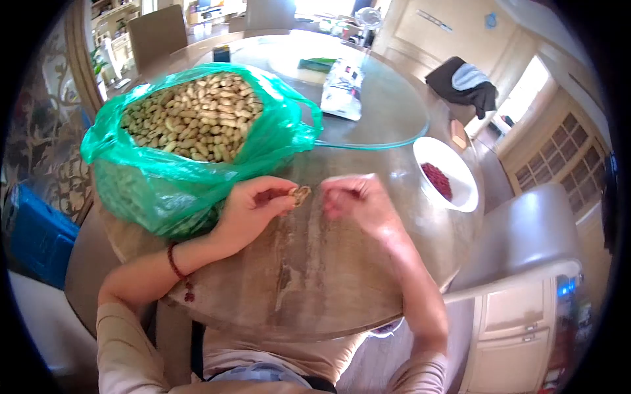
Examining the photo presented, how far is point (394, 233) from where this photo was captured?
23.2cm

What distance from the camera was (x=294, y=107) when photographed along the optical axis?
313 millimetres

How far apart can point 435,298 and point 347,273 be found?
147 mm

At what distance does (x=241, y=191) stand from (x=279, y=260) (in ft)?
0.397

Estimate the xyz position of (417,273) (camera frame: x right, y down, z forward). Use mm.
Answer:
(147, 97, 235)

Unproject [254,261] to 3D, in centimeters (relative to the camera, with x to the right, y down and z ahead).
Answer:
(-7.9, 8.7, 27.8)

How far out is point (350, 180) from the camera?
0.274 m

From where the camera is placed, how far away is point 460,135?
0.559 metres

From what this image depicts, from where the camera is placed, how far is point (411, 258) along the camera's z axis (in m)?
0.234

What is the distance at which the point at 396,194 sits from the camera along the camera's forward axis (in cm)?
39.3

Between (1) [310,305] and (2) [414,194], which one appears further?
(2) [414,194]

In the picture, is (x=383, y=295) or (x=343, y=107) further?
(x=343, y=107)

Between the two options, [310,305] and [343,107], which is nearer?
[310,305]

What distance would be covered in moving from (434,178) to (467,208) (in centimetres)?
11.1

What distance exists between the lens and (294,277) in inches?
10.92

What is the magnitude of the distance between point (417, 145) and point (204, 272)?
1.753 feet

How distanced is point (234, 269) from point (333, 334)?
0.585 ft

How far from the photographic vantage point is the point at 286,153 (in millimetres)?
275

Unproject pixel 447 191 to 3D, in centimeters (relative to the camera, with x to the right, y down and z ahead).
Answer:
(33.9, -2.6, 41.0)

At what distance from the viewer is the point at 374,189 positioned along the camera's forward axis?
25.2 cm

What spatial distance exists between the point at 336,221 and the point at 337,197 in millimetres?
61
